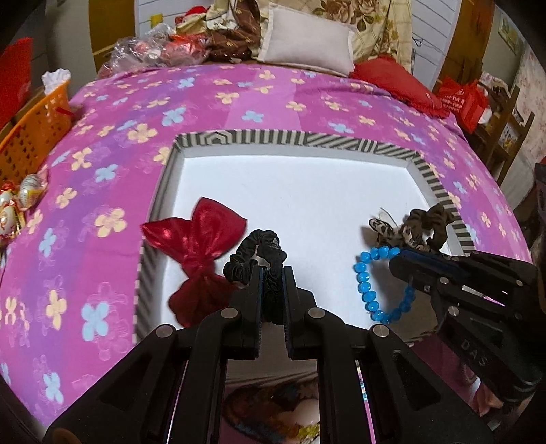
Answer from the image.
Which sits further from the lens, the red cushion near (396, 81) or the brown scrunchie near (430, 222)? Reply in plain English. It's the red cushion.
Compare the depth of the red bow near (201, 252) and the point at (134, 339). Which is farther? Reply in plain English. The red bow near (201, 252) is further away.
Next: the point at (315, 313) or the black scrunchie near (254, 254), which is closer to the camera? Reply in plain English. Should be the point at (315, 313).
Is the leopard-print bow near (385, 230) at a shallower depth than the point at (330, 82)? Yes
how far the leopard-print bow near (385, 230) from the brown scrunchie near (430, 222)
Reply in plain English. 7.3 centimeters or so.
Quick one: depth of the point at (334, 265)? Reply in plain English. Somewhere near 17.4 centimeters.
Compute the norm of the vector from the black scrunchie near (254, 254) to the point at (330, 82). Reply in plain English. Approximately 48.7 centimeters.
